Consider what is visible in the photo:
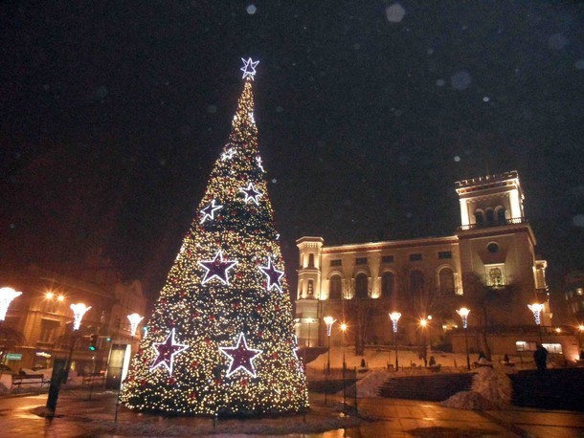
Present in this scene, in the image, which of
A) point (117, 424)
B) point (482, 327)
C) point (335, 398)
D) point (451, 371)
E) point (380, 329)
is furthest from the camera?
point (380, 329)

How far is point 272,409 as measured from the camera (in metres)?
11.5

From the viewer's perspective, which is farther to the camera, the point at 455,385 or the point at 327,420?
the point at 455,385

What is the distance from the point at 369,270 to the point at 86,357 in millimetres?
37396

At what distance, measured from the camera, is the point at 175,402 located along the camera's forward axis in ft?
36.1

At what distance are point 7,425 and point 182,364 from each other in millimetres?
4302

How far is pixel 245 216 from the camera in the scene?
13273 millimetres

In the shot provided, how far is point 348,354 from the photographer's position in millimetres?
41344

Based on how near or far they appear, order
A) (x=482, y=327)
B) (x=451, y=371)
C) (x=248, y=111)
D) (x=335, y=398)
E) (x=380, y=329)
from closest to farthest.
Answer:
(x=248, y=111) → (x=335, y=398) → (x=451, y=371) → (x=482, y=327) → (x=380, y=329)

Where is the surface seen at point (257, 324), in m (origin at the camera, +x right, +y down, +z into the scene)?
(-1.03, 3.10, 11.80)

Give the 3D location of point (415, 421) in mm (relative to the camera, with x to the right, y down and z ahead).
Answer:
(4123, 6733, 13375)

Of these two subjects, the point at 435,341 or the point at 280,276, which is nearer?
the point at 280,276

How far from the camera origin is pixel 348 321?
170ft

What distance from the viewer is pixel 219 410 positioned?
35.8 ft

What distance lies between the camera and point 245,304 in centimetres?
1193

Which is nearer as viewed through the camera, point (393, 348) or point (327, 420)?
point (327, 420)

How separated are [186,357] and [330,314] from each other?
47146 millimetres

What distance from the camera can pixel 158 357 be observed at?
11.4 m

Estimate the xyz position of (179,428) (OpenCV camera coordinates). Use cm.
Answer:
(-267, 499, 955)

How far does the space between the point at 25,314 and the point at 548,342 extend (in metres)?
47.9

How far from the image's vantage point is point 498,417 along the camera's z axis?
1464 centimetres

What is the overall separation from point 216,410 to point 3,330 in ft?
109

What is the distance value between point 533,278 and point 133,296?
51.0 metres
